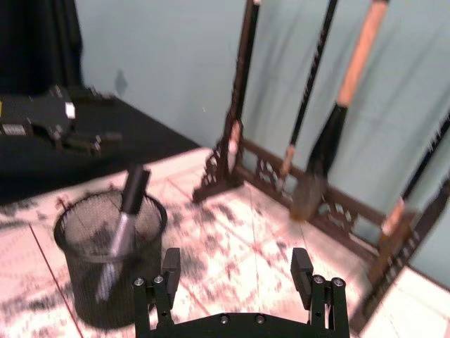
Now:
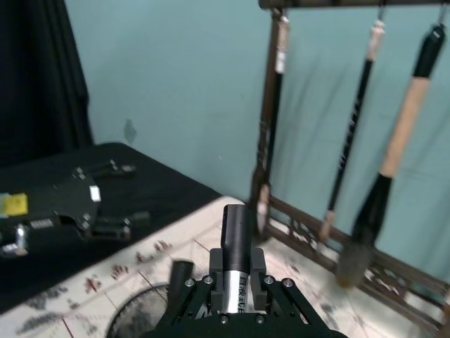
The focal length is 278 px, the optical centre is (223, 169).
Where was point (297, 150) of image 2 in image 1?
[275, 102]
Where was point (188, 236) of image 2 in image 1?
[162, 175]
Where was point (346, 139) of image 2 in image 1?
[311, 70]
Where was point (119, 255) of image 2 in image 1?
[92, 183]
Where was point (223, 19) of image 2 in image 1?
out of view
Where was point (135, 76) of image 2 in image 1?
[129, 23]
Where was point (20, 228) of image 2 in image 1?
out of view
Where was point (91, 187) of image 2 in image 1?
[67, 104]
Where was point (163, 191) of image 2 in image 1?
[145, 138]
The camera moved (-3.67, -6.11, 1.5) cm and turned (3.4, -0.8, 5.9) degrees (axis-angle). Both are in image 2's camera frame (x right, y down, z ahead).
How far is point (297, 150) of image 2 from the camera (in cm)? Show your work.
Match in image 1: (275, 102)
Lens distortion: small
Without the rotation = (275, 102) rotated by (-3.4, 0.8, -5.9) degrees = (272, 114)
Disparity in y = 114 - 150 = -36 px
Pixels from centre = 114 - 169 = -55 px
Depth = (focal length × move down - pixels from centre × move ahead) / disparity = (278 × (-6.11) - (-55) × 1.5) / (-36) = (-1698.58 - (-82.5)) / (-36) = -1616.08 / (-36) = 44.9 cm
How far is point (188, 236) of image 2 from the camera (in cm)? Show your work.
Match in image 1: (162, 175)
Lens distortion: small
Without the rotation = (162, 175) rotated by (-3.4, 0.8, -5.9) degrees = (168, 198)
Disparity in y = 198 - 236 = -38 px
Pixels from centre = 198 - 169 = 29 px
Depth = (focal length × move down - pixels from centre × move ahead) / disparity = (278 × (-6.11) - 29 × 1.5) / (-38) = (-1698.58 - 43.5) / (-38) = -1742.08 / (-38) = 45.8 cm
